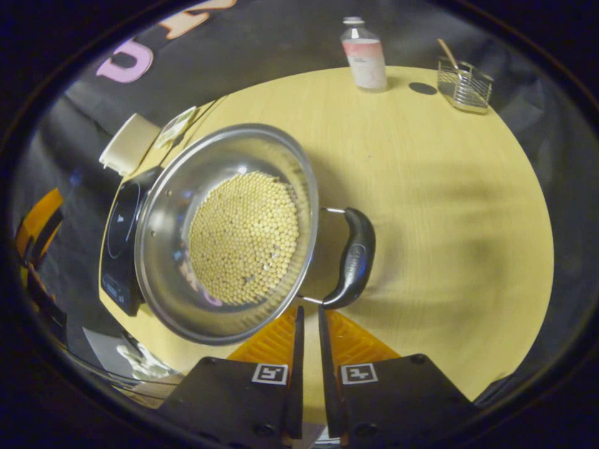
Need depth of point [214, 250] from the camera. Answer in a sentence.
The camera sees point [214, 250] at a depth of 25.1 cm.
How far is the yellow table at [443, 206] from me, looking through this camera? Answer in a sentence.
The yellow table at [443, 206] has a depth from the camera of 17.6 cm.
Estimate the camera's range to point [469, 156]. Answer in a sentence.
From where the picture was taken, point [469, 156] is about 17.7 cm away.
